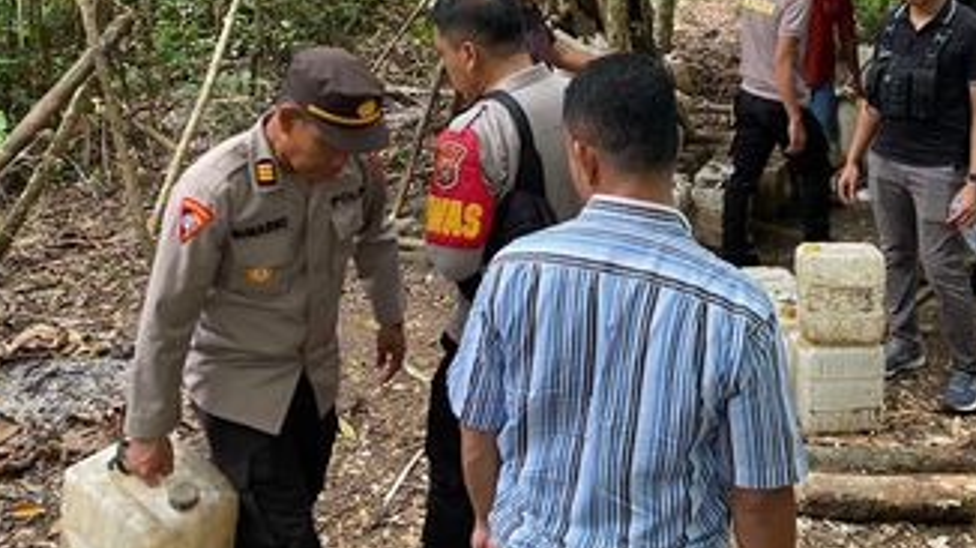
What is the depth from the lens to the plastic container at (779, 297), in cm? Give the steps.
Edge pixels: (751, 266), (795, 326)
Actual size parallel to the image plane: about 33.8 cm
Size in the image = sqrt((795 - 751)^2 + (326 - 266)^2) = 74 px
Focal length: about 1070 px
Depth = focal length * actual size / size in the image = 1070 * 33.8 / 74 = 488.7 cm
